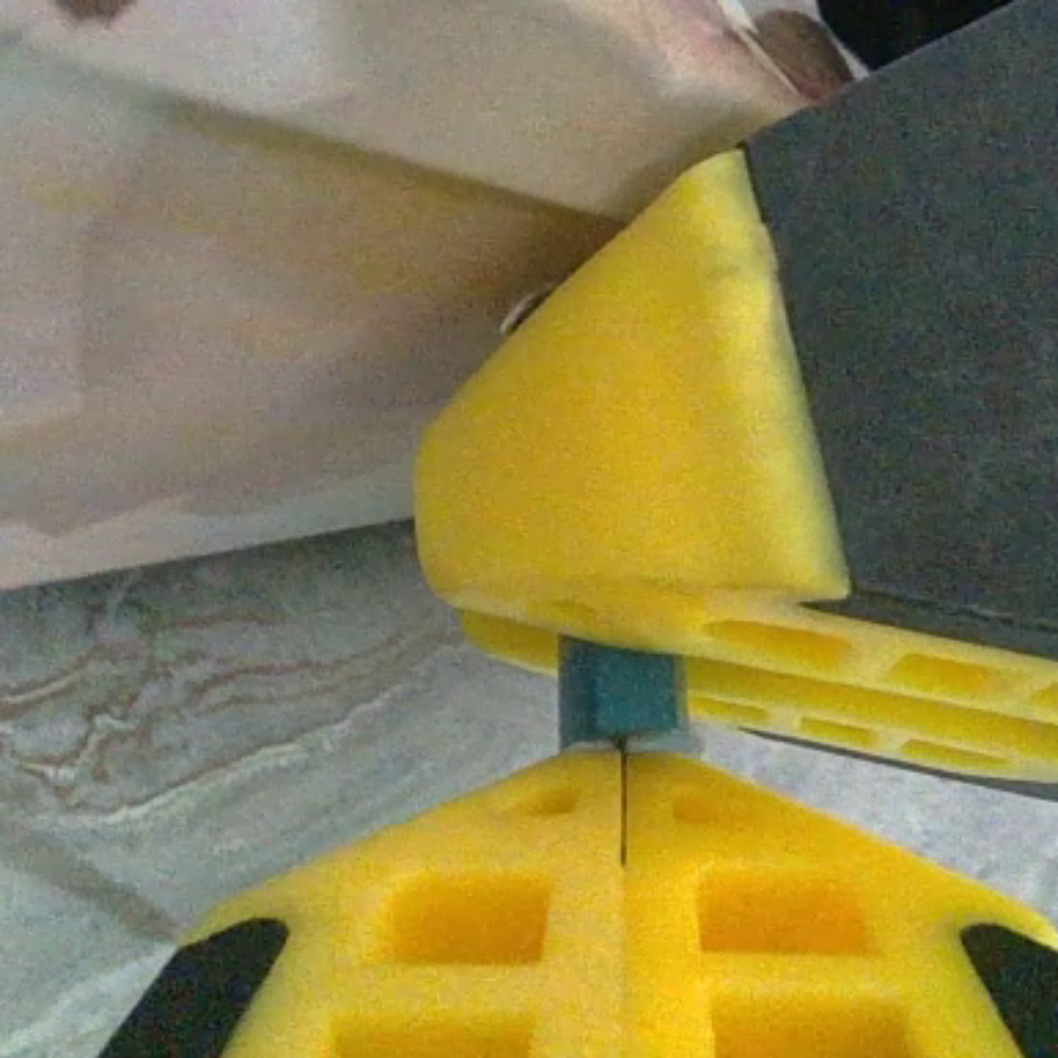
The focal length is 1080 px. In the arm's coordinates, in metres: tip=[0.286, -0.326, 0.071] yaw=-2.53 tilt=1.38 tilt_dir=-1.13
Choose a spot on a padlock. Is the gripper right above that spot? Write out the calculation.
Padlock: at (622, 691)
Spot straight below the gripper: (622, 814)
Error right in the image ≈ -0.006 m
Error up in the image ≈ 0.008 m
Image right, in the arm's axes = (cos(yaw), sin(yaw)) = (cos(-2.53), sin(-2.53)) = (-0.819, -0.574)
Image up, in the arm's axes = (-sin(yaw), cos(yaw)) = (0.574, -0.819)
Move = error right * image right + error up * image up = -0.006 * (-0.819, -0.574) + 0.008 * (0.574, -0.819) = (0.010, -0.003) m
New position = tip + move = (0.286, -0.326) + (0.010, -0.003) = (0.296, -0.329) m
Distance to move = sqrt(0.010^2 + (-0.003)^2) = 0.010 m
Lined up (within 0.02 m)? 0.010 < 0.02, so yes
